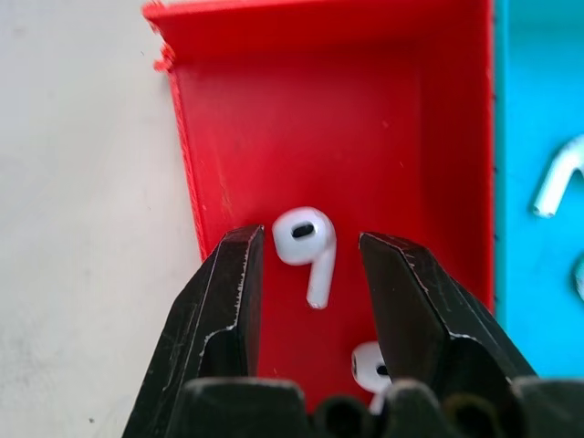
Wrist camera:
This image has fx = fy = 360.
measured distance the shallow blue tray at (x=537, y=90) to the spot at pixel (x=110, y=240) (inches): 5.4
red tray pixel: (x=274, y=118)
